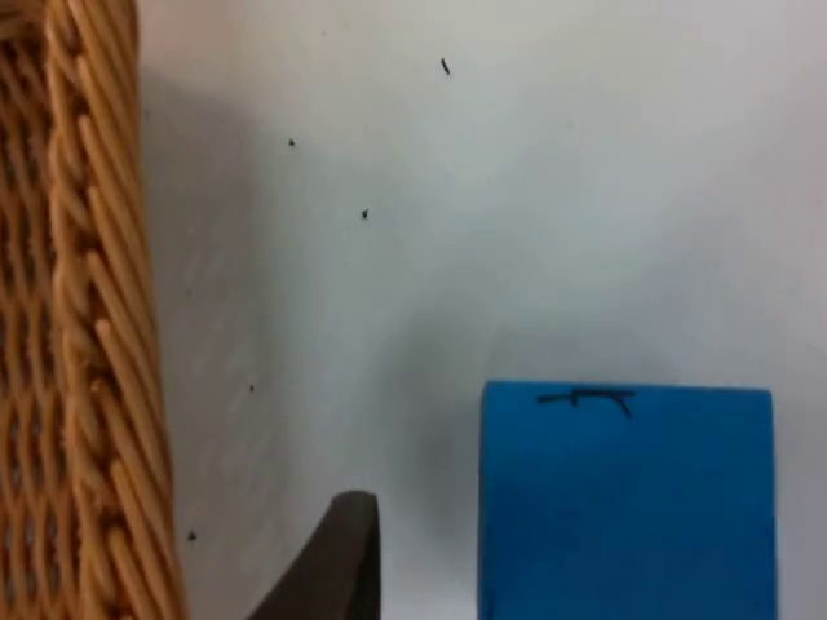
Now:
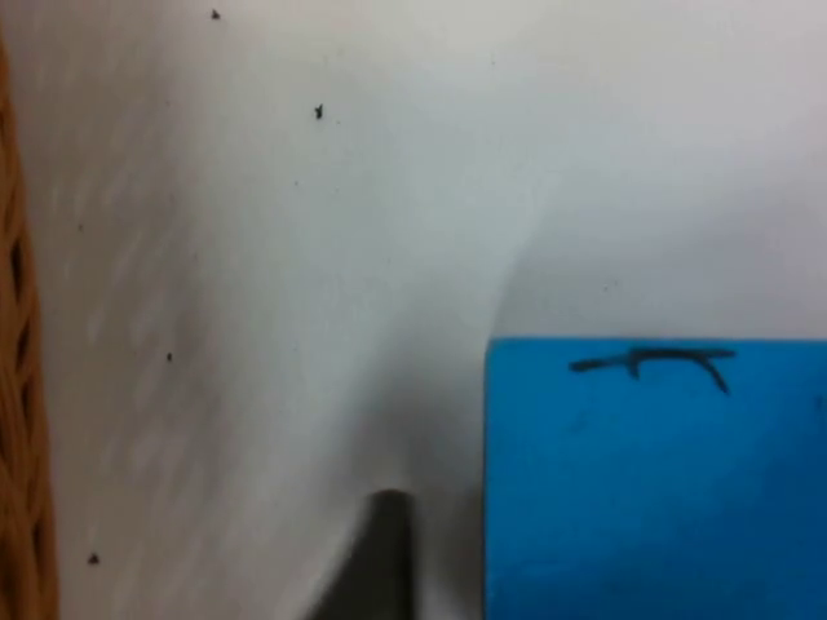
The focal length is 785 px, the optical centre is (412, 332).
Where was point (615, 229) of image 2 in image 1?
[576, 303]
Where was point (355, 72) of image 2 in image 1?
[392, 187]
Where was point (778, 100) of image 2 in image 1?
[693, 214]
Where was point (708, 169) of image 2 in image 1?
[642, 263]
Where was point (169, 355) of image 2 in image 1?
[252, 387]
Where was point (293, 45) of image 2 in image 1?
[347, 166]
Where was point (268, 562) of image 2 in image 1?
hidden
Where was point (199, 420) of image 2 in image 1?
[273, 435]
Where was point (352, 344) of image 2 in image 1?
[385, 381]
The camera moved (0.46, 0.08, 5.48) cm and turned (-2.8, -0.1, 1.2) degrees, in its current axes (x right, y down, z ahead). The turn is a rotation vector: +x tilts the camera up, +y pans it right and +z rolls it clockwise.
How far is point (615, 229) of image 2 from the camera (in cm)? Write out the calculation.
Same point in image 1: (576, 303)
Lens distortion: small
Without the rotation = (576, 303) rotated by (2.8, 0.1, -1.2) degrees = (577, 261)
Disparity in x = 577 - 615 = -38 px
Pixels from centre = 577 - 412 = 165 px
Depth = (focal length × move right - pixels from centre × move ahead) / disparity = (785 × 0.46 - 165 × 5.48) / (-38) = (361.1 - 904.2) / (-38) = -543.1 / (-38) = 14.3 cm
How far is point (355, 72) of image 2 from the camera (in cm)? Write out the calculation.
Same point in image 1: (392, 187)
Lens distortion: small
Without the rotation = (392, 187) rotated by (2.8, 0.1, -1.2) degrees = (390, 147)
Disparity in y = 147 - 72 = 75 px
Pixels from centre = 147 - 332 = -185 px
Depth = (focal length × move down - pixels from centre × move ahead) / disparity = (785 × 0.08 - (-185) × 5.48) / 75 = (62.8 - (-1013.8)) / 75 = 1076.6 / 75 = 14.4 cm
